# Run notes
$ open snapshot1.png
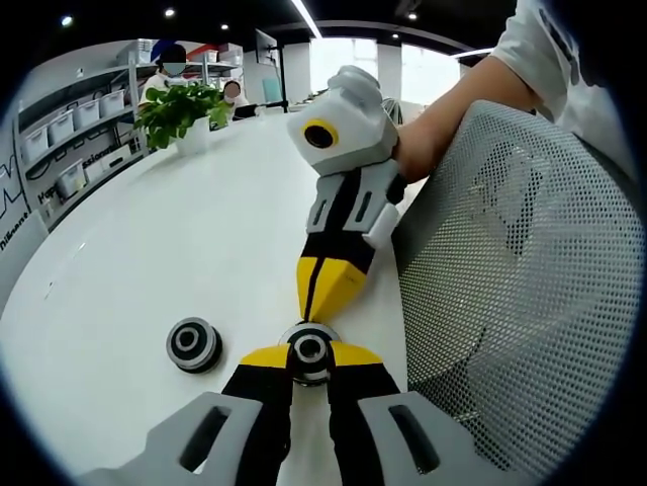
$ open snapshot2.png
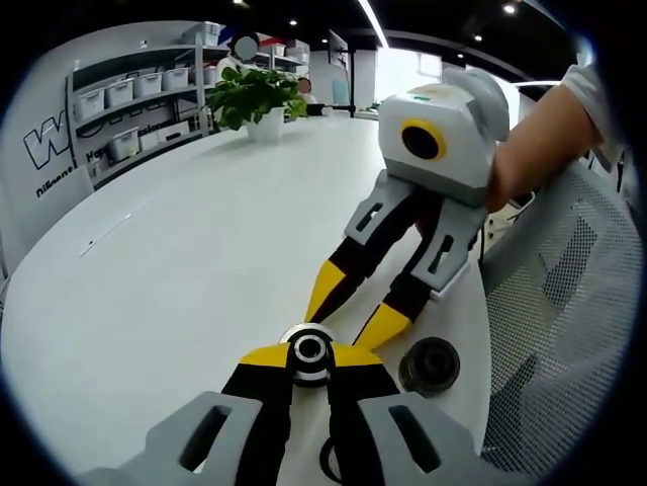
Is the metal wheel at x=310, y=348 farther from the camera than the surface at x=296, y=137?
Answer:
nope
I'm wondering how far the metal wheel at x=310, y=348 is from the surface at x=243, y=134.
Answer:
around 104.3 centimetres
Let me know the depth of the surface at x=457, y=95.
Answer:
around 7.8 centimetres
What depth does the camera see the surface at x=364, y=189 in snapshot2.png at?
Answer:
around 34.8 centimetres
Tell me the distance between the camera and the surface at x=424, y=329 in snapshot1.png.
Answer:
around 17.1 centimetres
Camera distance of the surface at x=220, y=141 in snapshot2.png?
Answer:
around 80.6 centimetres
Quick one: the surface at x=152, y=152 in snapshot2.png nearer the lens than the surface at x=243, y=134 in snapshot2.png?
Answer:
nope
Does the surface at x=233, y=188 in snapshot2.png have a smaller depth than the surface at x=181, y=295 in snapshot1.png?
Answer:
nope
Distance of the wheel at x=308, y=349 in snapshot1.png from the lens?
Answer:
around 12.0 centimetres
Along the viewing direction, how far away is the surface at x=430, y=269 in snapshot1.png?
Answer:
around 19.6 centimetres
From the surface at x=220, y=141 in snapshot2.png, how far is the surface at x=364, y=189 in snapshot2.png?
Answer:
around 78.9 centimetres
